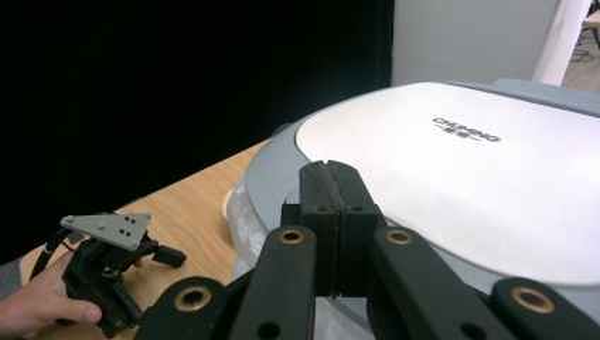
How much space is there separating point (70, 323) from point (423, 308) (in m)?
0.460

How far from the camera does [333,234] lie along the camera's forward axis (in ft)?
0.266

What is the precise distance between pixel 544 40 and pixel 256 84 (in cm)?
126.6

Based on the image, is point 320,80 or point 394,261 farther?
point 320,80

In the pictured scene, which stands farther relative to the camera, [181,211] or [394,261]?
[181,211]

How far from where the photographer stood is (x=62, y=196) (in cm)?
100.7

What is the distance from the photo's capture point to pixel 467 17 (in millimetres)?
1470

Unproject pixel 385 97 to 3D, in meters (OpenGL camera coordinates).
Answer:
(0.065, 0.055, -0.232)

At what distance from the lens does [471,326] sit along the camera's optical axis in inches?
1.89

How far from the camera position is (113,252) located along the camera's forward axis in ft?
1.081

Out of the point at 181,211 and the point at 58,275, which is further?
the point at 181,211

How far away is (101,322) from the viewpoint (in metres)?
0.306

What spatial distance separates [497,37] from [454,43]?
0.616 ft

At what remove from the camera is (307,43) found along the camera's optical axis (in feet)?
4.605

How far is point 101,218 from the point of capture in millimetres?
310

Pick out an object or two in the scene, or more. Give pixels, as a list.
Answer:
- lid (453, 155)

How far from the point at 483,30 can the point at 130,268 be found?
1709 millimetres

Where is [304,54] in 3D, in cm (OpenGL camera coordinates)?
(2.5, 53.2, -142.3)
